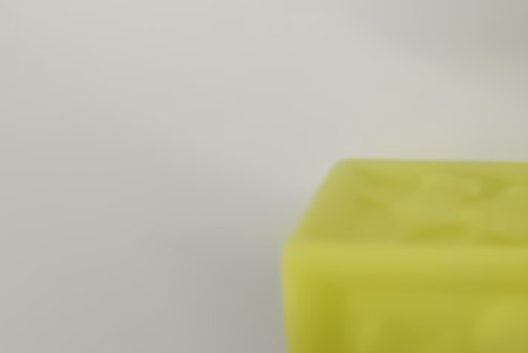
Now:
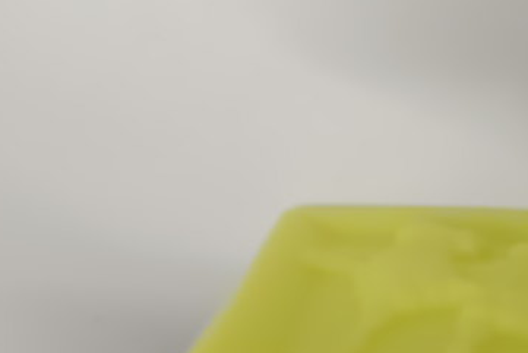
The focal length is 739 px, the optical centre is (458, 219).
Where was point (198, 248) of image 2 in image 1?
[259, 192]
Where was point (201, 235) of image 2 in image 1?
[261, 182]
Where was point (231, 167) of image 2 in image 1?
[286, 129]
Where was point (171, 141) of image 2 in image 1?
[240, 109]
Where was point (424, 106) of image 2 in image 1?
[434, 81]
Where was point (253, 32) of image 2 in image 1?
[304, 25]
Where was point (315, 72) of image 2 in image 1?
[350, 55]
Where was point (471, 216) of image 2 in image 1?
[470, 165]
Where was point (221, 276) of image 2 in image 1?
[276, 214]
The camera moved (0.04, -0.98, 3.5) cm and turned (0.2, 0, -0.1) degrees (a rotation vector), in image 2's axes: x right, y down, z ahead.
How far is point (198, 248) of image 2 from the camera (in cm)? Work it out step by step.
Same point in image 1: (259, 192)
Lens distortion: small
Without the rotation = (259, 192) rotated by (-0.2, 0, 0.1) degrees = (259, 194)
Parallax in x = 259 - 198 = 61 px
Pixels from centre = 259 - 458 = -199 px
Depth = (focal length · move right - pixels from centre · move ahead) / parallax = (739 · 0.04 - (-199) · 3.5) / 61 = (29.56 - (-696.5)) / 61 = 726.06 / 61 = 11.9 cm
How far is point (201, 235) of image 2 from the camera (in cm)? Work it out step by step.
Same point in image 1: (261, 182)
Lens distortion: small
Without the rotation = (261, 182) rotated by (-0.2, 0, 0.1) degrees = (261, 184)
Parallax in x = 261 - 201 = 60 px
Pixels from centre = 261 - 458 = -197 px
Depth = (focal length · move right - pixels from centre · move ahead) / parallax = (739 · 0.04 - (-197) · 3.5) / 60 = (29.56 - (-689.5)) / 60 = 719.06 / 60 = 12.0 cm
